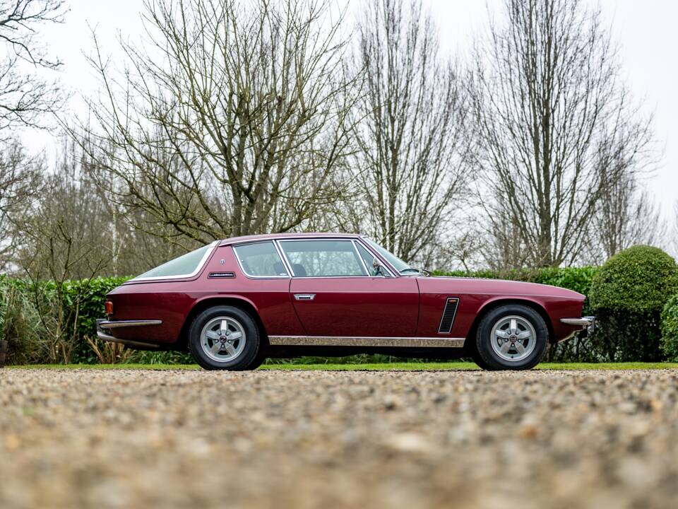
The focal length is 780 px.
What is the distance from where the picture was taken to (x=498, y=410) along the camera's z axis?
3.87m

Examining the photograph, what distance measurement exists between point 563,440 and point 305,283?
201 inches

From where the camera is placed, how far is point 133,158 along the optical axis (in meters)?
13.2

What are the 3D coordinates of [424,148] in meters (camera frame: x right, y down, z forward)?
(2.18, -2.69, 19.72)

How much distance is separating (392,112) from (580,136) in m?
5.08

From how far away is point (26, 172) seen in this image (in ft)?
74.5

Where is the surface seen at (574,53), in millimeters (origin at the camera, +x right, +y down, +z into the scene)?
(6233, -5317, 20516)

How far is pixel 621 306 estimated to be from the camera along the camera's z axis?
13188mm

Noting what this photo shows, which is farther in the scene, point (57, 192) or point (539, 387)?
point (57, 192)

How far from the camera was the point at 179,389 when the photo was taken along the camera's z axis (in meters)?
5.15

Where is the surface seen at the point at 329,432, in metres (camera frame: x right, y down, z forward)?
(-0.04, 0.76, 3.30)

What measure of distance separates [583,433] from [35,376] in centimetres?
578

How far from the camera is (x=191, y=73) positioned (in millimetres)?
13125

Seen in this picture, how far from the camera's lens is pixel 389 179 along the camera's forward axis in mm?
19844

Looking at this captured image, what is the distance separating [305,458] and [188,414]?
128cm

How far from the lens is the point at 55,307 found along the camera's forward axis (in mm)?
13711

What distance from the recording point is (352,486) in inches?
94.3

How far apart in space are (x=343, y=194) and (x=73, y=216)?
17.6 metres

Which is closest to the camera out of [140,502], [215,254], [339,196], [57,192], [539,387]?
[140,502]

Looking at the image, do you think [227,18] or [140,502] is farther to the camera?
[227,18]

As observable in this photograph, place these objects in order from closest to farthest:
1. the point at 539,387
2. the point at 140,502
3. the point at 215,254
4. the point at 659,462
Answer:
1. the point at 140,502
2. the point at 659,462
3. the point at 539,387
4. the point at 215,254

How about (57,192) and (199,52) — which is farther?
(57,192)

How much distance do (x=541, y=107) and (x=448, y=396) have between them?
17.3 meters
